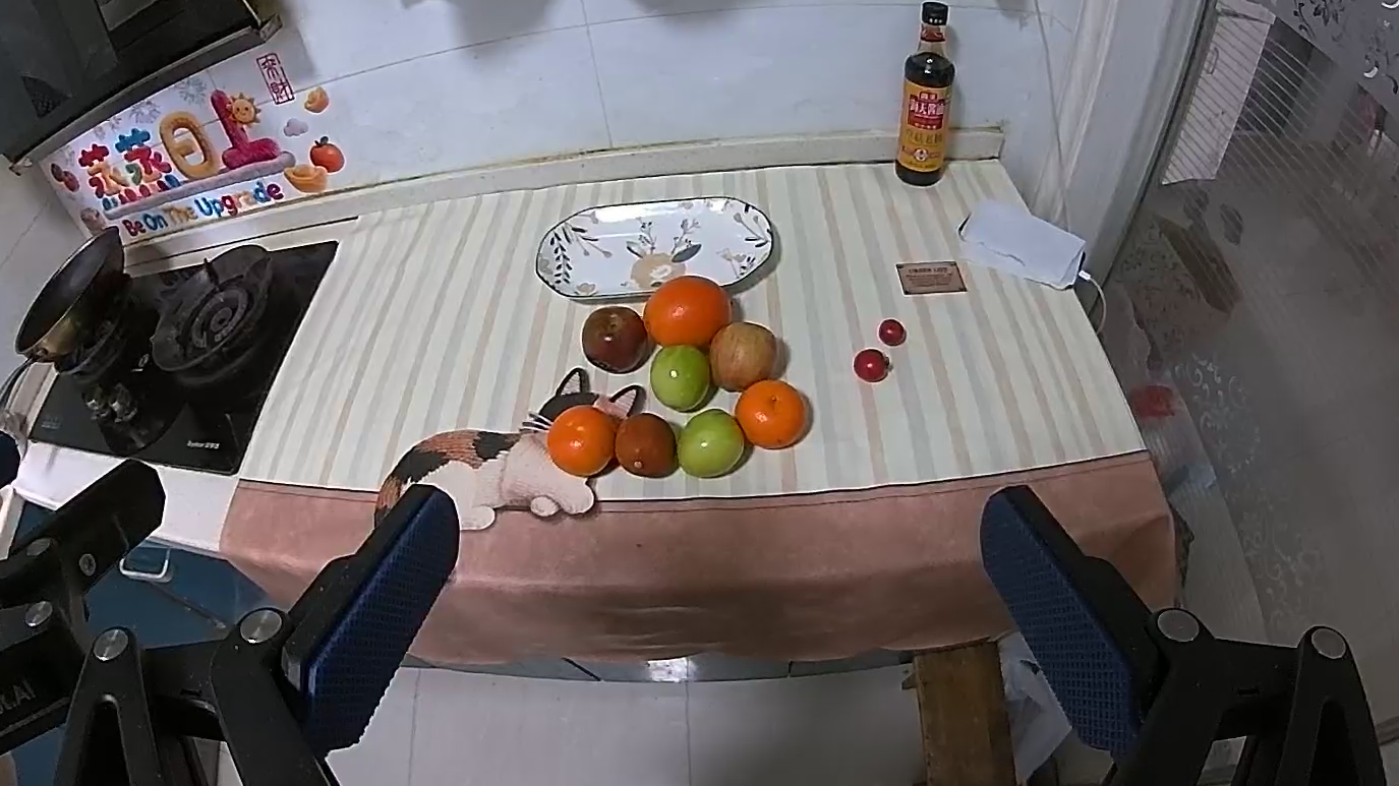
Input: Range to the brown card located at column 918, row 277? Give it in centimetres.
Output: around 69 centimetres
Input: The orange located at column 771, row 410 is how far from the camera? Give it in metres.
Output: around 0.54 metres
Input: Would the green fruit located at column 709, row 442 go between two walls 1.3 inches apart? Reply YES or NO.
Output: NO
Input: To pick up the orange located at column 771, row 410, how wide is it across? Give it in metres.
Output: around 0.06 metres
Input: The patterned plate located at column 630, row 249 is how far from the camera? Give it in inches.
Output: around 29 inches
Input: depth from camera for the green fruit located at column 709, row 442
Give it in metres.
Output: around 0.52 metres
